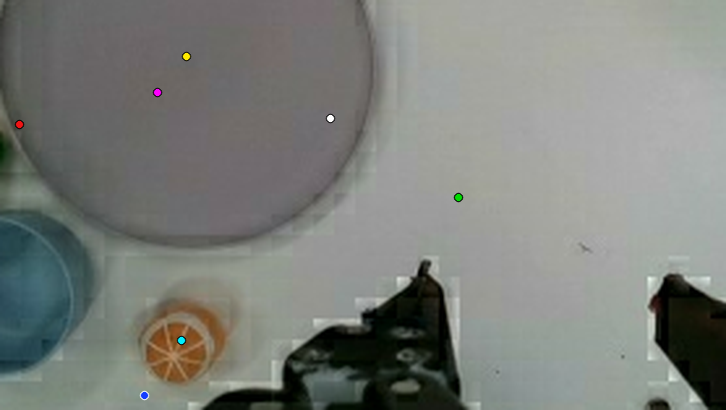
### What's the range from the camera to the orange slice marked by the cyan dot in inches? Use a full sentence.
The camera depth at the orange slice marked by the cyan dot is 20 in.

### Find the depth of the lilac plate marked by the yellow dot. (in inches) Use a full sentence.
The lilac plate marked by the yellow dot appears at a camera distance of 21 in.

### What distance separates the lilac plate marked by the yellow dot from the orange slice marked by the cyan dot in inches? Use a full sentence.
The lilac plate marked by the yellow dot and the orange slice marked by the cyan dot are 7 in apart.

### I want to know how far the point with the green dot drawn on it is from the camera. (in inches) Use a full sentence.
Along the camera's viewing axis, the point with the green dot drawn on it is 21 in out.

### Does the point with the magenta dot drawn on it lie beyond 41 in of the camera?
nope

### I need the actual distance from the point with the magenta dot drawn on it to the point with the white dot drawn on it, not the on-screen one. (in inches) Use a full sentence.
The real-world distance between the point with the magenta dot drawn on it and the point with the white dot drawn on it is approximately 4 in.

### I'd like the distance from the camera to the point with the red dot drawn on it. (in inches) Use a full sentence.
In this image, the depth of the point with the red dot drawn on it is roughly 21 in.

